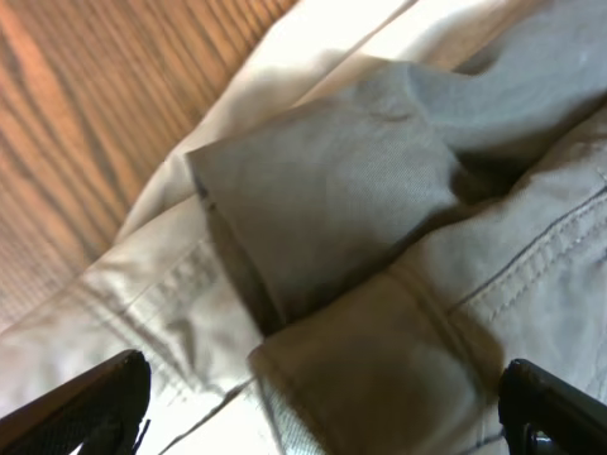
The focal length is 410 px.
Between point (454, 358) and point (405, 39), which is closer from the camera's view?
point (454, 358)

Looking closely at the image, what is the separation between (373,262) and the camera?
0.12m

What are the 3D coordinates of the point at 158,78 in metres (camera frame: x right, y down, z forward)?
(-0.055, -0.057, 0.160)

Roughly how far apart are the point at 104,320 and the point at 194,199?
4.6cm

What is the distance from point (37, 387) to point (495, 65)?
171mm

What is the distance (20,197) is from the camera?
6.12 inches

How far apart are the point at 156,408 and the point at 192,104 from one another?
0.11m

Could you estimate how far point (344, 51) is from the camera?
0.518 ft

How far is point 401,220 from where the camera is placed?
12.2cm

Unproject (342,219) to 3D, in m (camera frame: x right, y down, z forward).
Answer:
(0.012, -0.002, 0.121)

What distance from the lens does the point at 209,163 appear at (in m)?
0.12

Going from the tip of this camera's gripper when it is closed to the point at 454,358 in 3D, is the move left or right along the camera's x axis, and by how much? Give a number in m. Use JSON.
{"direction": "right", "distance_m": 0.034}

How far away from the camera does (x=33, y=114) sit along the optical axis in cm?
15.4

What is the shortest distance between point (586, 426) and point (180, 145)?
14.8 centimetres

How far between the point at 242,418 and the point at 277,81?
123 millimetres

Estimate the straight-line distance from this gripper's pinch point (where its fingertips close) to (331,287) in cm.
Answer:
3.2

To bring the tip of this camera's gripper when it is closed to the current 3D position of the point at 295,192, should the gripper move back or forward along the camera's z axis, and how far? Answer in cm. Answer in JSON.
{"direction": "forward", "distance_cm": 2.7}

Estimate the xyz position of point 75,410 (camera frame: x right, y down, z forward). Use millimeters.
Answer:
(-38, 31, 70)

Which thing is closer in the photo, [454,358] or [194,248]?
[454,358]

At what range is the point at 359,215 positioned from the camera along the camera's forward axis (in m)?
0.12

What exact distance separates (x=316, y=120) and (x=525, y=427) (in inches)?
3.74

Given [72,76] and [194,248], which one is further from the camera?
[72,76]

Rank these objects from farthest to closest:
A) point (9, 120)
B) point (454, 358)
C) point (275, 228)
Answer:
point (9, 120) > point (275, 228) > point (454, 358)

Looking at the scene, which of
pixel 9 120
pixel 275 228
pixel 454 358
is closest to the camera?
pixel 454 358

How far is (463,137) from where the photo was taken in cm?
14.0

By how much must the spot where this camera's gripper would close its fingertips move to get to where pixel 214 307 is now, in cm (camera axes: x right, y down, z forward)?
(-3.3, -0.8, 3.9)

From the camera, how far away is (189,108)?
163mm
